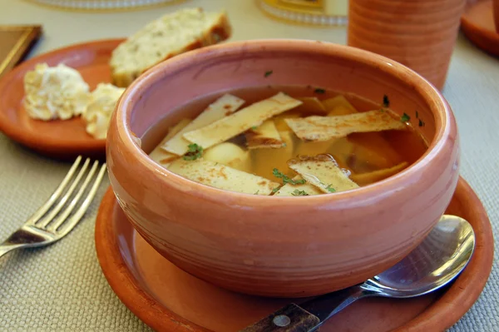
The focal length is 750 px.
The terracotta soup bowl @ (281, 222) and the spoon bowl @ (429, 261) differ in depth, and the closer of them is the terracotta soup bowl.
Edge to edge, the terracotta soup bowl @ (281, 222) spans 136 millimeters.
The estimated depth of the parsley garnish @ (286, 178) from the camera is 344 millimeters.
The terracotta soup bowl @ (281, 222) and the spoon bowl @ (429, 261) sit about 94 millimeters from each other.
